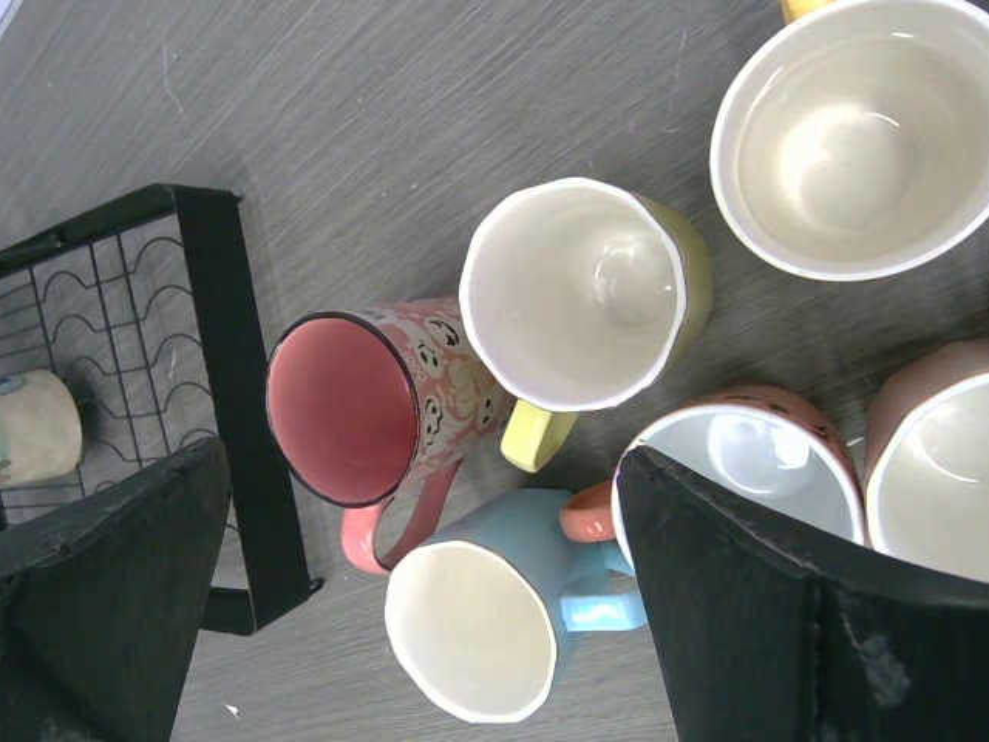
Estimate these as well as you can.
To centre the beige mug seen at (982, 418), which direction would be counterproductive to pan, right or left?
Left.

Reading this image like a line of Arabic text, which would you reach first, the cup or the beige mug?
The beige mug.

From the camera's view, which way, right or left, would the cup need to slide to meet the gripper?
Left.

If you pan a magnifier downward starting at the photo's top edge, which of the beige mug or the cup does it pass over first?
The cup.

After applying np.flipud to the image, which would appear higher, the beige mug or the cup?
The beige mug.

